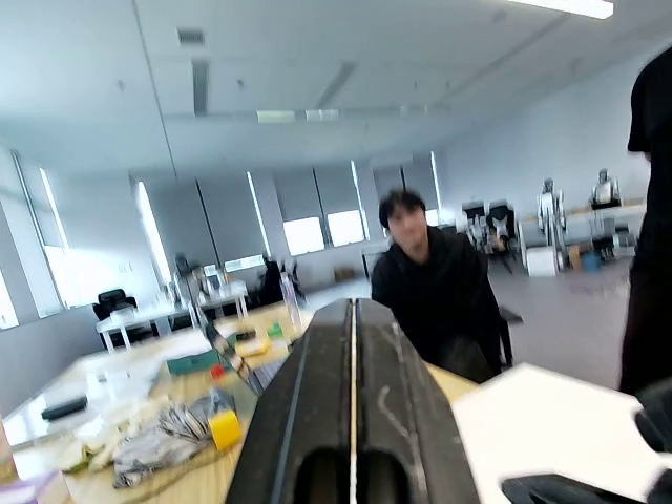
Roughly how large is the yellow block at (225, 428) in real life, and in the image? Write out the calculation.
Actual size ≈ 5.5 cm
Endpoints: (220, 414), (231, 445)
Apparent size = √((231 − 220)² + (445 − 414)²) = 33 px
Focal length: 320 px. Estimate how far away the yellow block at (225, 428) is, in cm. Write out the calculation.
Distance from the camera = focal length × actual size / apparent size = 320 × 5.5 / 33 = 53.3 cm
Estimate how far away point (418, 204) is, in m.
1.000
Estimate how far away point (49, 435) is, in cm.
65.0
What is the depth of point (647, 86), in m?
0.855
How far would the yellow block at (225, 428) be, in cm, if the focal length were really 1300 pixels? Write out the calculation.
Distance from the camera = focal length × actual size / apparent size = 1300 × 5.5 / 33 = 216.7 cm
